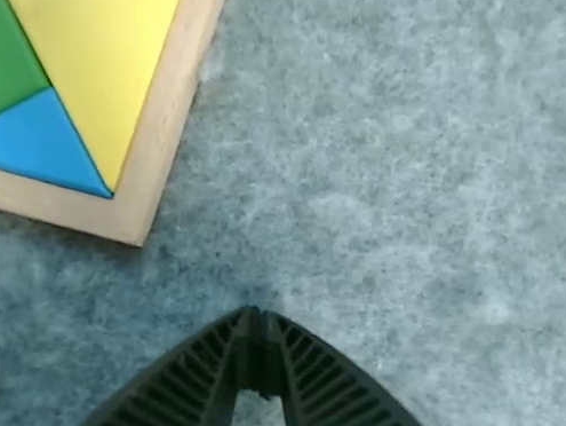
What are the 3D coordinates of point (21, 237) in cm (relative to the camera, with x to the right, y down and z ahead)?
(-6.7, 0.6, 13.4)

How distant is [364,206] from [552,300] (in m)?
0.054

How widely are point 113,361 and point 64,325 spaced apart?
0.015 m

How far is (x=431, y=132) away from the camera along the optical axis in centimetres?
14.1

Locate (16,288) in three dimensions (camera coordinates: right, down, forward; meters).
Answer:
(-0.067, 0.019, 0.132)

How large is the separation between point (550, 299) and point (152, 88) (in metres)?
0.116

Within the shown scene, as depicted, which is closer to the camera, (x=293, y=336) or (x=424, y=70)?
(x=293, y=336)

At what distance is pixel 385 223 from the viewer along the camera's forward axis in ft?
0.446

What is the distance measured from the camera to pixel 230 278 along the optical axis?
13.3 centimetres

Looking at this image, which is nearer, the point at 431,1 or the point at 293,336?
the point at 293,336

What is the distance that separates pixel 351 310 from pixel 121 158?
0.070m

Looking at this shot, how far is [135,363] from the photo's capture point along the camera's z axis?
0.129 metres

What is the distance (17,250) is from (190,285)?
0.045 metres

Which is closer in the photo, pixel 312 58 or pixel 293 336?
pixel 293 336

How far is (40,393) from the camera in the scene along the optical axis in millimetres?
127

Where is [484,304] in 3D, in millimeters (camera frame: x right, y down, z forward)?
(52, 23, 132)

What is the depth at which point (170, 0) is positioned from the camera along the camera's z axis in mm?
138

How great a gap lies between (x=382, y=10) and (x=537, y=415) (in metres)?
0.115

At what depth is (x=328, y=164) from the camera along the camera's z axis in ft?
0.456

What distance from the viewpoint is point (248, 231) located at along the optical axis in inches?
5.33

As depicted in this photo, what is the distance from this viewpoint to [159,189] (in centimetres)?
13.4
